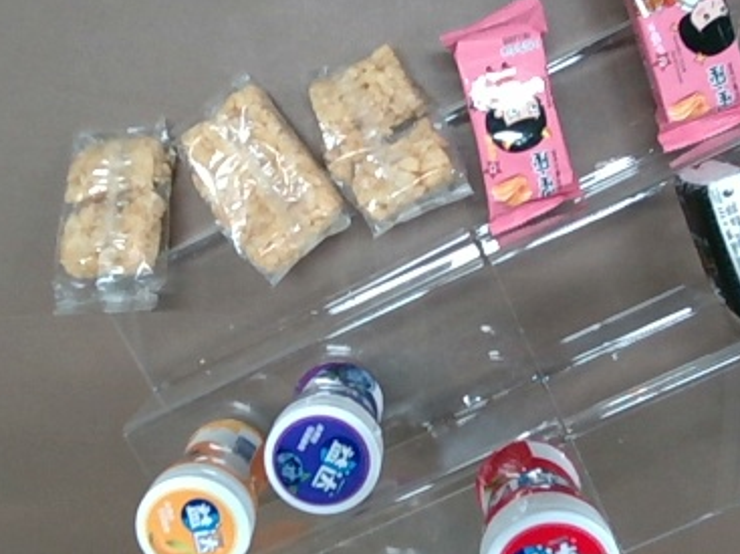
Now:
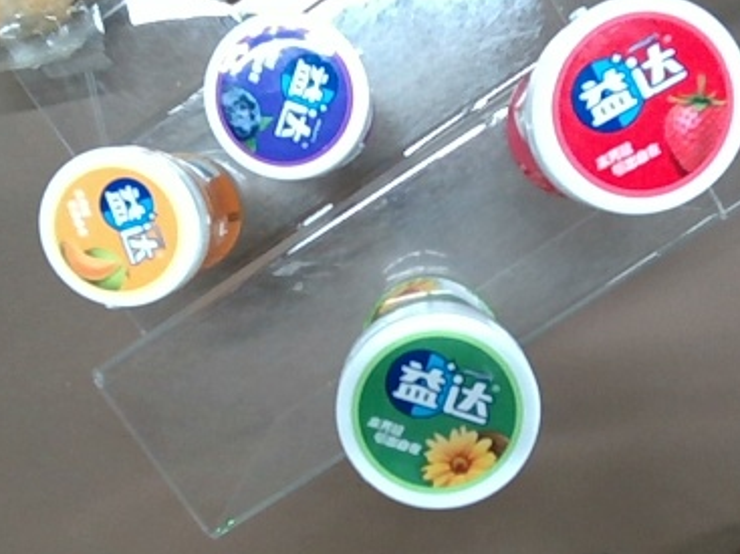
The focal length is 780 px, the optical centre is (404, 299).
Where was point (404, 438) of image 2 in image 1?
out of view
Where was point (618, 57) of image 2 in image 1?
[540, 546]
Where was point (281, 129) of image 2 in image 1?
[316, 482]
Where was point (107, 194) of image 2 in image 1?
[187, 507]
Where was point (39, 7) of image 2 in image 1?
[131, 269]
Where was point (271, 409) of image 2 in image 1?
out of view
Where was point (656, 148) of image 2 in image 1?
out of view
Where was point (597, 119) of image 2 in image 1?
out of view
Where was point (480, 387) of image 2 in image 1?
out of view
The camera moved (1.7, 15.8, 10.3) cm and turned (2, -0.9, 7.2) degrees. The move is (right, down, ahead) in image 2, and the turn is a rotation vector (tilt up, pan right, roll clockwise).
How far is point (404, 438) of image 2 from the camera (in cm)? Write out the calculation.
Same point in image 1: out of view, so can't triangulate
Depth by eye ≈ 20.7 cm
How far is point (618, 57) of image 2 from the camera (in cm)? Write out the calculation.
Same point in image 1: (540, 546)
Lens distortion: small
Without the rotation = (540, 546) rotated by (-2, 0.9, -7.2) degrees = (586, 557)
Shift in y = 557 − 57 = 500 px
Pixels from centre = 557 − 299 = 258 px
Depth = (focal length × move down − pixels from centre × move ahead) / shift = (780 × 15.8 − 258 × 10.3) / 500 = (12324 − 2657.4) / 500 = 9666.6 / 500 = 19.3 cm
